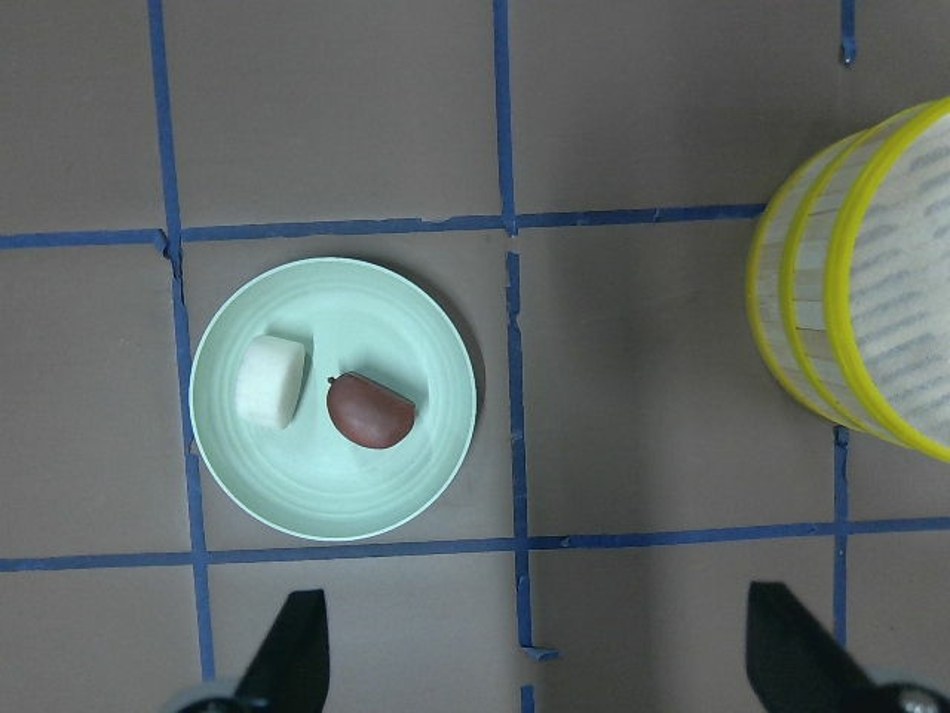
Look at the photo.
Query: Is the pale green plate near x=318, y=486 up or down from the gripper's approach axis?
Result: down
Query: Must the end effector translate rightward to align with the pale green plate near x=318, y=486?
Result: nope
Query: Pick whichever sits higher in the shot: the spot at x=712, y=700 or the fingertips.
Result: the fingertips
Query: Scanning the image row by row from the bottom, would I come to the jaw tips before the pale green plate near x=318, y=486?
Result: yep
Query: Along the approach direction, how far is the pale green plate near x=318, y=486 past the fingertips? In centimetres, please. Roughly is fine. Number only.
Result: 34
